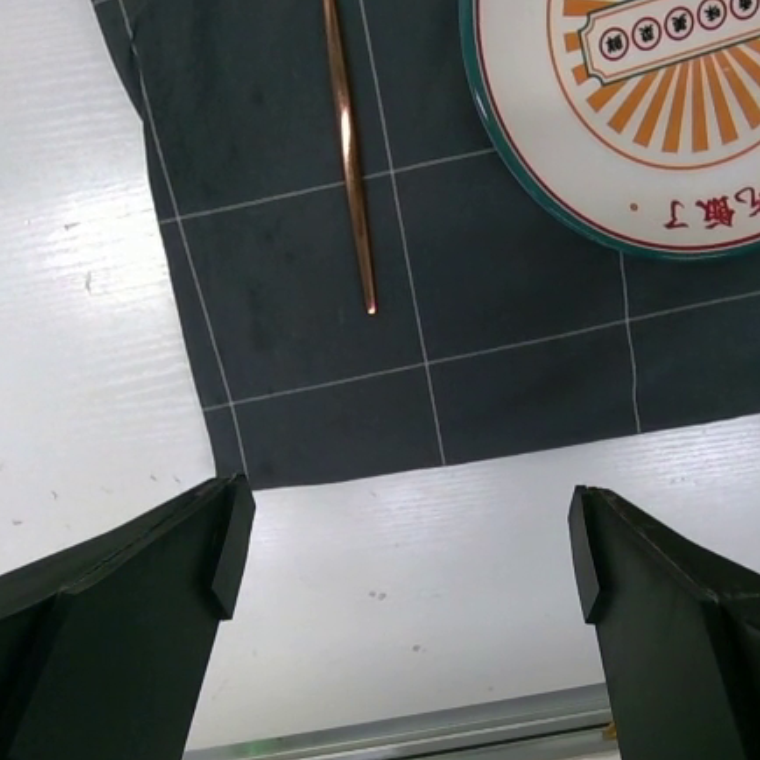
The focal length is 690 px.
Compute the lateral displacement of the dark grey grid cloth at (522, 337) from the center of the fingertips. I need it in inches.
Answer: right: 1.8 in
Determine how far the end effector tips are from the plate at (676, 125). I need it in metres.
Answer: 0.236 m
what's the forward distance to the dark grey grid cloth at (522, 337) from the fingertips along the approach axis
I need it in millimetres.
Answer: 157 mm
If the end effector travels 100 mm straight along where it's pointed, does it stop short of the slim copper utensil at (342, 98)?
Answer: yes
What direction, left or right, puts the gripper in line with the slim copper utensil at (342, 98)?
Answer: left
